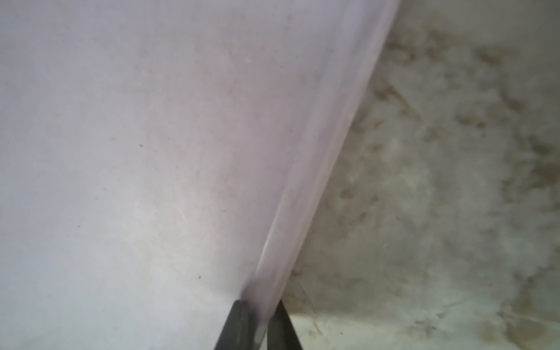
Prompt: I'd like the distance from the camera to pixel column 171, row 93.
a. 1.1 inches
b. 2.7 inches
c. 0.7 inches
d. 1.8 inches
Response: b

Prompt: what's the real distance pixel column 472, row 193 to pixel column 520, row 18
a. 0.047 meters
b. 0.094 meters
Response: a

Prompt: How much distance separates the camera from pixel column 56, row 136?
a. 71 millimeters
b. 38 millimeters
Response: a

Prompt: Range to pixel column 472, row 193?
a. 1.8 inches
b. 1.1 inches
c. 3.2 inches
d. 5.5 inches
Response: c

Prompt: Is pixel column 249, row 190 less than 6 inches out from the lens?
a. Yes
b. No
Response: a

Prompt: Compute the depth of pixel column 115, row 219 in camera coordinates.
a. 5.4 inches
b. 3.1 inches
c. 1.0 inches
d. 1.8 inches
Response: b

